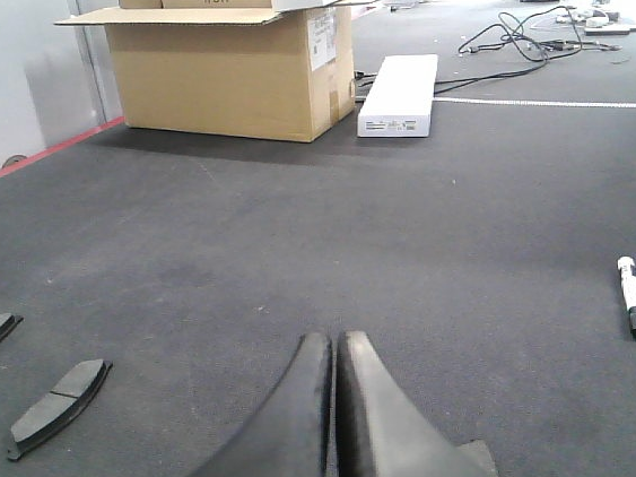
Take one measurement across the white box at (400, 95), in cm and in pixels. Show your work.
Real size: about 13.8 cm
Endpoints: (367, 95), (433, 95)
Size in the image = 433 - 367 = 66 px
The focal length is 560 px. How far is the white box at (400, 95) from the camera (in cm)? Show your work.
Depth = focal length * real size / size in the image = 560 * 13.8 / 66 = 117.1 cm
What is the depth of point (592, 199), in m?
0.807
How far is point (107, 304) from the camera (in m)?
0.640
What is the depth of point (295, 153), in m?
1.054
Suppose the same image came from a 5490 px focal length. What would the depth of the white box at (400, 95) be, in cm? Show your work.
Depth = focal length * real size / size in the image = 5490 * 13.8 / 66 = 1147.9 cm
